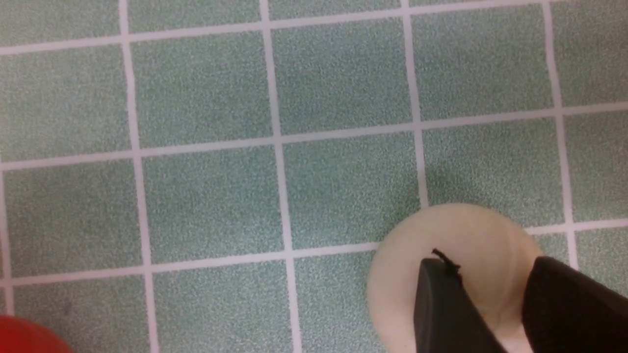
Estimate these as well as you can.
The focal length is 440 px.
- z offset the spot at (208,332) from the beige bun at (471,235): 3 cm
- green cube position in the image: green cube not found
